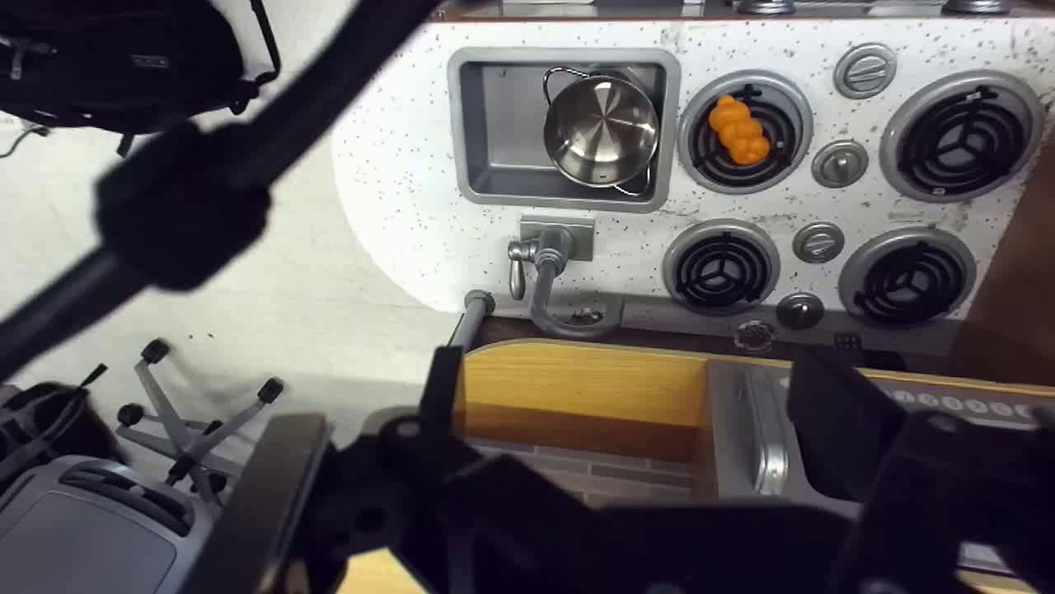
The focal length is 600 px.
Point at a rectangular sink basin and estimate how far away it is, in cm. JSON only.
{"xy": [507, 172], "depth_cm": 79.8}
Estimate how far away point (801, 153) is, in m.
0.641
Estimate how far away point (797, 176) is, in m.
0.662
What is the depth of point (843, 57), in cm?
59.2
